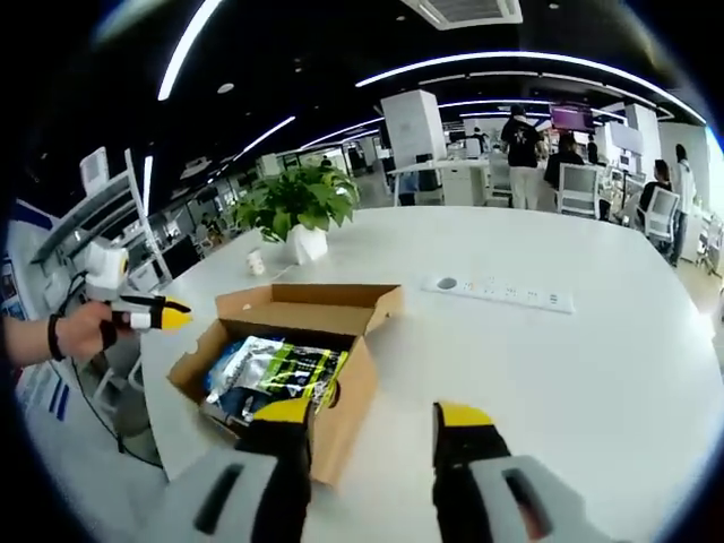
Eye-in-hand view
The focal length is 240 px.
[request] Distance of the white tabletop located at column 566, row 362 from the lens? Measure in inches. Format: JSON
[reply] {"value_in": 9.1}
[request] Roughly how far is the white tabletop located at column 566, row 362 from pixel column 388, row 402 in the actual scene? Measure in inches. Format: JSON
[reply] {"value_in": 9.7}
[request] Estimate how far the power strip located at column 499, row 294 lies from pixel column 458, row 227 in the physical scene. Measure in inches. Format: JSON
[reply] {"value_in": 14.7}
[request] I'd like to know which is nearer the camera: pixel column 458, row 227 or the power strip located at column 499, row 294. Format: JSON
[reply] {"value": "power strip located at column 499, row 294"}
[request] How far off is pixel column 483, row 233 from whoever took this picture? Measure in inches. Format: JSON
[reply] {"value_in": 24.6}
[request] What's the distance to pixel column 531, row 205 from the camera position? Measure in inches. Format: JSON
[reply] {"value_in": 83.4}
